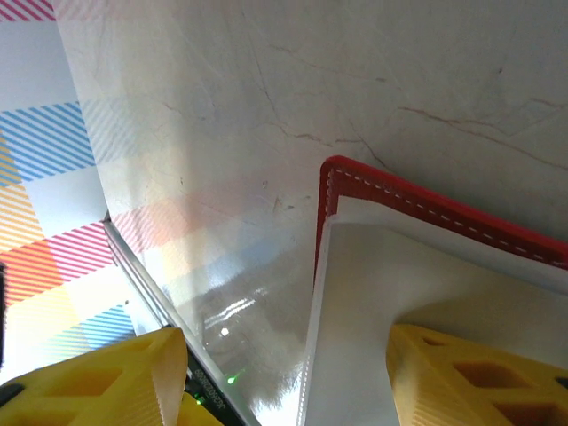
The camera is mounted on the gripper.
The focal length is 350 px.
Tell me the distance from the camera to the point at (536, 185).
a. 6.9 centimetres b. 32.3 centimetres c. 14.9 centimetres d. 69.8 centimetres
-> a
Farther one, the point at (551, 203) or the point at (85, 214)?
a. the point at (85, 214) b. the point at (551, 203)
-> a
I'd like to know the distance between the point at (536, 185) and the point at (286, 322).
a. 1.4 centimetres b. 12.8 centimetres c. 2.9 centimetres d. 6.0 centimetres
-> b
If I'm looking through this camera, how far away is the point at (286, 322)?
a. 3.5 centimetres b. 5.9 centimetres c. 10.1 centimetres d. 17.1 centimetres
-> d
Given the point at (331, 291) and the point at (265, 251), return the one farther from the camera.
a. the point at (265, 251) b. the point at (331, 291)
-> a
